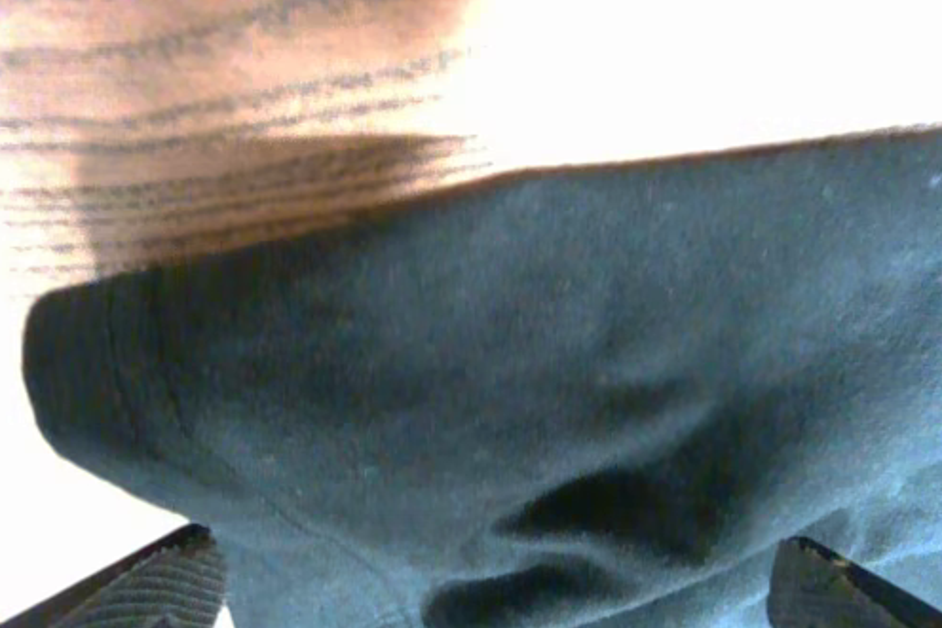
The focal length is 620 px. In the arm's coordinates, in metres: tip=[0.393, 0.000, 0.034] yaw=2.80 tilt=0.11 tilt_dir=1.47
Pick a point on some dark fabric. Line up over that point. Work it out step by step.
Dark fabric: pixel (502, 406)
Spot straight below the gripper: (489, 417)
Gap right in the image ≈ 0.002 m
Gap up in the image ≈ 0.002 m
Image right, in the arm's axes = (cos(yaw), sin(yaw)) = (cos(2.80), sin(2.80)) = (-0.942, 0.335)
Image up, in the arm's axes = (-sin(yaw), cos(yaw)) = (-0.335, -0.942)
Move = gap right × image right + gap up × image up = 0.002 × (-0.942, 0.335) + 0.002 × (-0.335, -0.942) = (-0.003, -0.001) m
Target = tip + move = (0.393, 0.000) + (-0.003, -0.001) = (0.390, -0.001) m
Distance to move = √((-0.003)² + (-0.001)²) = 0.003 m
Lined up before moving (within 0.02 m)? 0.003 < 0.02, so yes
